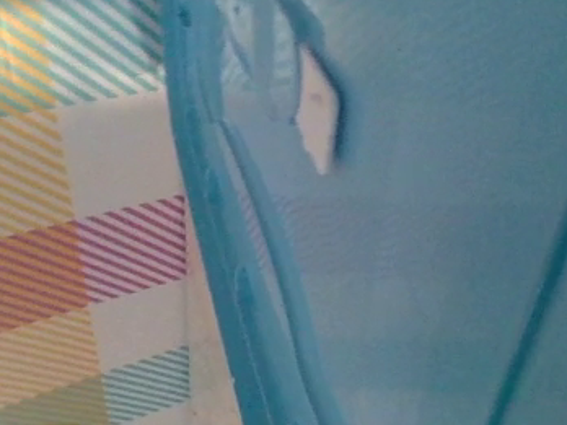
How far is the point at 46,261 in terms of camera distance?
1.445 feet

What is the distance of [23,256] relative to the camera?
428 mm

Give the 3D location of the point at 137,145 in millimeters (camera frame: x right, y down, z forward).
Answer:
(-95, -43, 417)

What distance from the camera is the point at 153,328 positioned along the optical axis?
538 mm

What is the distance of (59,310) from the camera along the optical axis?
1.555 feet

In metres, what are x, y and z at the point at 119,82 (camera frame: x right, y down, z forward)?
(-0.097, -0.078, 0.382)

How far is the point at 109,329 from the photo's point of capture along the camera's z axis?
0.51 metres

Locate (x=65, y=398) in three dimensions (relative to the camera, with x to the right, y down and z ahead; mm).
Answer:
(-184, 158, 541)

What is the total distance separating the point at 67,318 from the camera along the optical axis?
0.48m

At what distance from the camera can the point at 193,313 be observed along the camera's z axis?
52.5 cm

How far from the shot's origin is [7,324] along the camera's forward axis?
0.46 metres

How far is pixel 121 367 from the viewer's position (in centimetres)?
54.9
